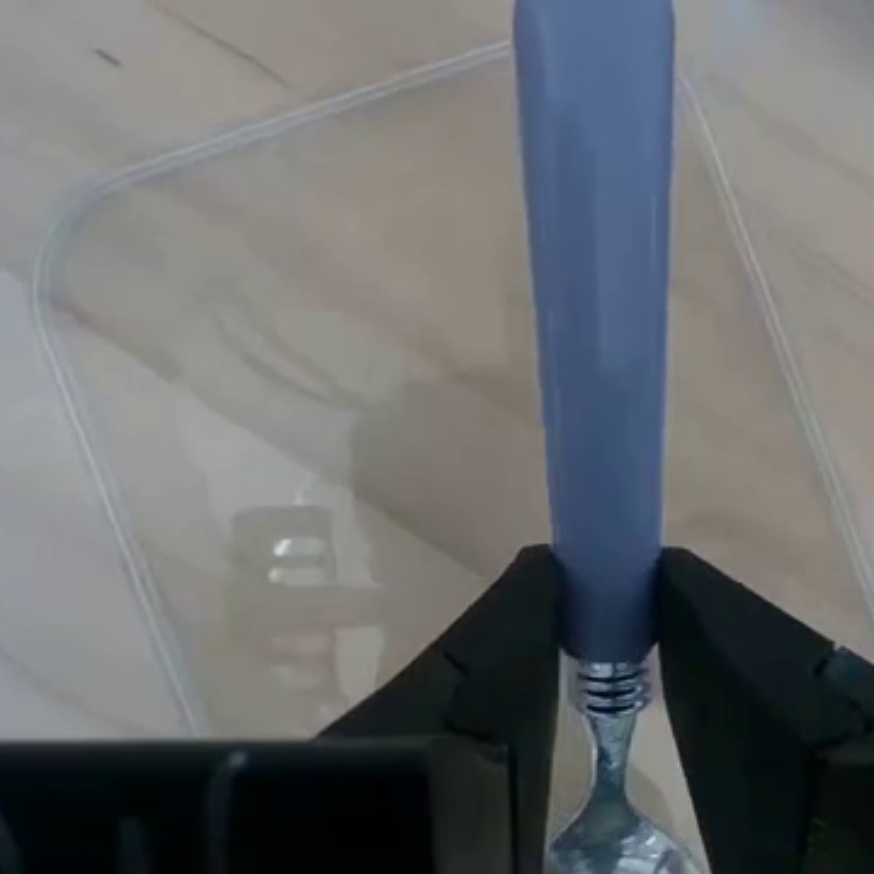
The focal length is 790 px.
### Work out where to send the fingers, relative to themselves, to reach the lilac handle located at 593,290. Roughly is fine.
left by 1 cm / up by 4 cm / back by 1 cm

